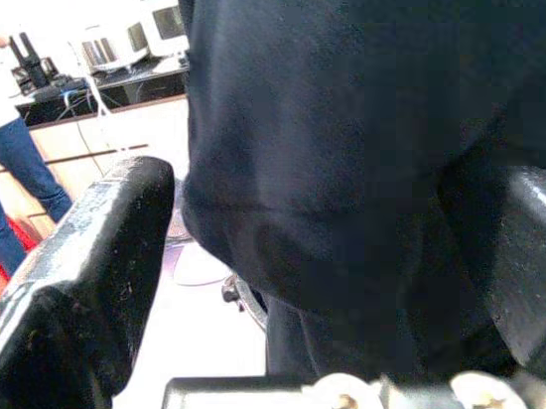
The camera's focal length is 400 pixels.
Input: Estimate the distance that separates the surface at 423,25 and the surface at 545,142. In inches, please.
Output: 1.6 in
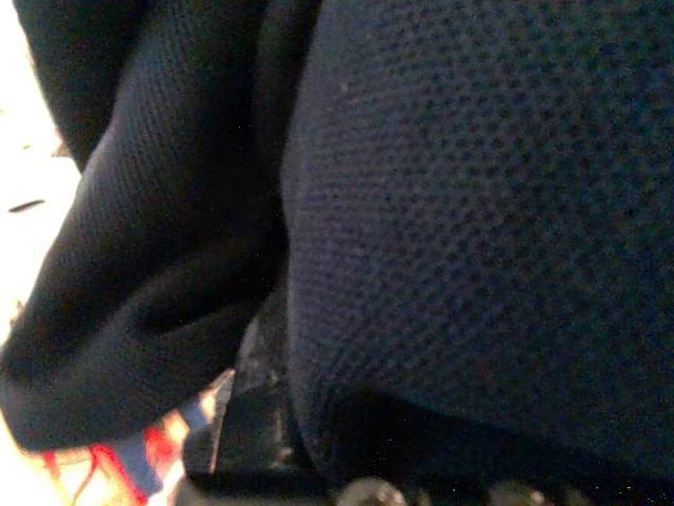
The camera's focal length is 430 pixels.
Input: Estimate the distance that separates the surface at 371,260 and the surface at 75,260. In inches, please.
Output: 1.9 in
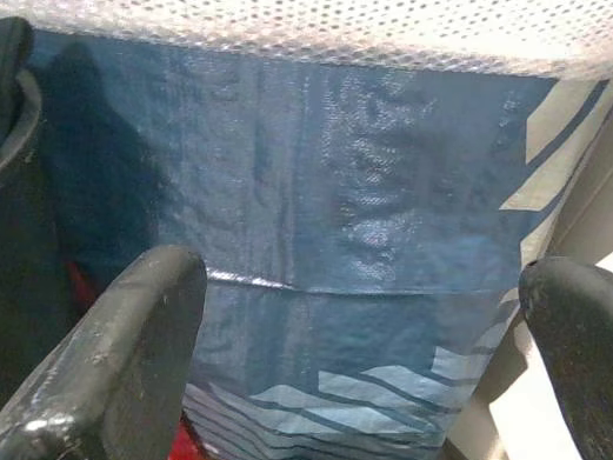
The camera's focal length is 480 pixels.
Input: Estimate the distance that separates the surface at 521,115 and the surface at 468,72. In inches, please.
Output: 2.5 in
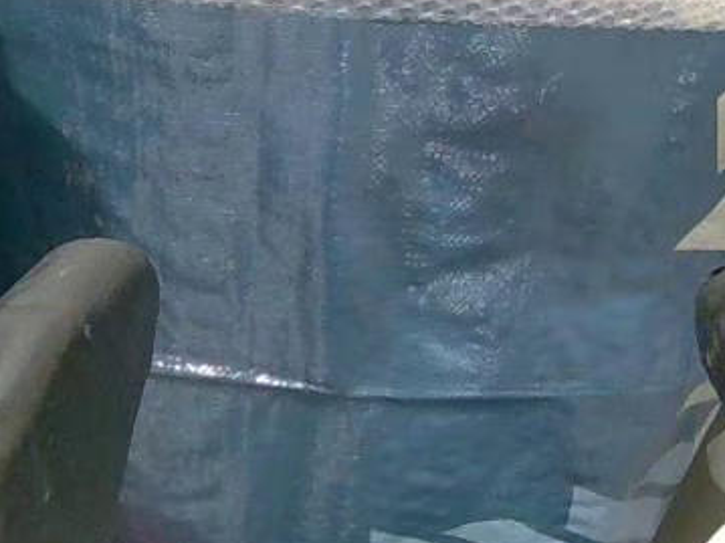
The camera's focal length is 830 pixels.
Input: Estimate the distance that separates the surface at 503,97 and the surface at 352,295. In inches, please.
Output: 4.6 in
